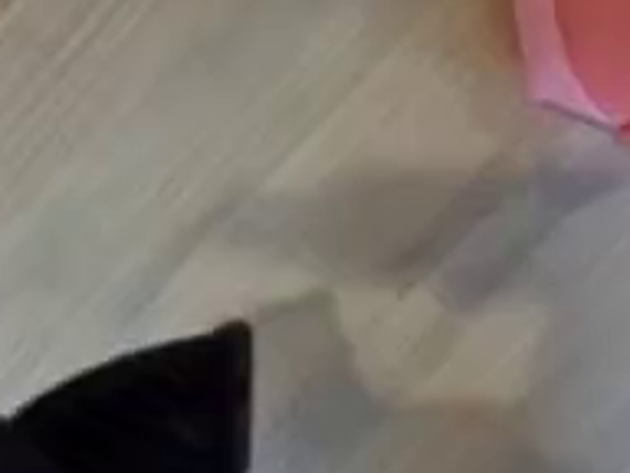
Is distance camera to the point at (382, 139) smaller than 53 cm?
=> yep
